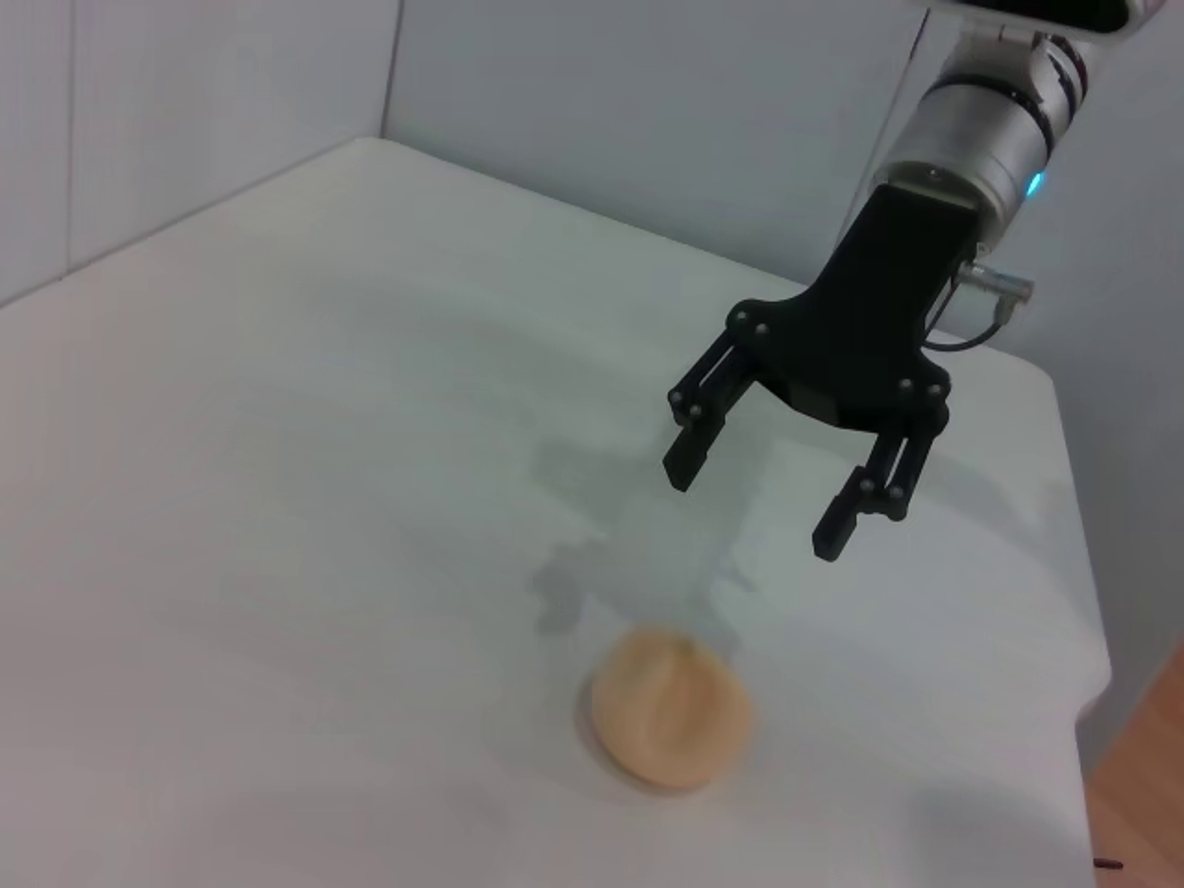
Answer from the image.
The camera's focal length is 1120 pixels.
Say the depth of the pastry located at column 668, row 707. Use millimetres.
455 millimetres
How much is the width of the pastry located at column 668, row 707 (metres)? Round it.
0.07 metres
